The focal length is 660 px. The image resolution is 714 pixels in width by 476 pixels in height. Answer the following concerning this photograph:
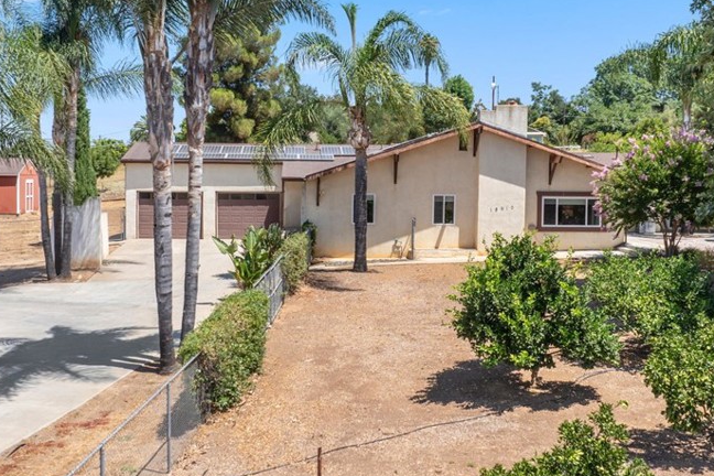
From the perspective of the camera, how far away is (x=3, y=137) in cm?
1348

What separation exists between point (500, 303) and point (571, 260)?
6.31 feet

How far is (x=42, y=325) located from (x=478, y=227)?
49.6 ft

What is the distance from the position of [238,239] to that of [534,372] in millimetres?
21709

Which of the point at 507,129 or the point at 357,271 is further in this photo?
the point at 507,129

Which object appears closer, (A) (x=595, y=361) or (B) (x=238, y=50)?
(A) (x=595, y=361)

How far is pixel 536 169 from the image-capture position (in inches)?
1002

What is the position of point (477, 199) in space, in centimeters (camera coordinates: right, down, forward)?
(465, -147, 2514)

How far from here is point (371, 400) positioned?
10284 mm

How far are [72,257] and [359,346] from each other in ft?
50.8

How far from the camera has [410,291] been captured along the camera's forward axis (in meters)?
18.9

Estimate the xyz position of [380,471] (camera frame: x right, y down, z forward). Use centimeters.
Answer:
(29, 268, 784)

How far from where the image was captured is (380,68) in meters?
19.0

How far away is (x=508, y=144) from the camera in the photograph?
24.7 metres

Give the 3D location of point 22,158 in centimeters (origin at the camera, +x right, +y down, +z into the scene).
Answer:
(-682, -166, 1384)

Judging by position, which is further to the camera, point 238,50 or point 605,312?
point 238,50

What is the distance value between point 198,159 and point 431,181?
552 inches

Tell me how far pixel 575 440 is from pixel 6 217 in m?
43.4

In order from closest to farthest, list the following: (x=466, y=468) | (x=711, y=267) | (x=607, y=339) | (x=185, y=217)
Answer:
(x=466, y=468)
(x=607, y=339)
(x=711, y=267)
(x=185, y=217)

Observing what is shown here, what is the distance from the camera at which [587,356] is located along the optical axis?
9.22 metres

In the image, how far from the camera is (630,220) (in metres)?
19.5

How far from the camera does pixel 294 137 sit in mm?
19465

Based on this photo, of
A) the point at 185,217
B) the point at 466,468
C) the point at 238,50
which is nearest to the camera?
the point at 466,468
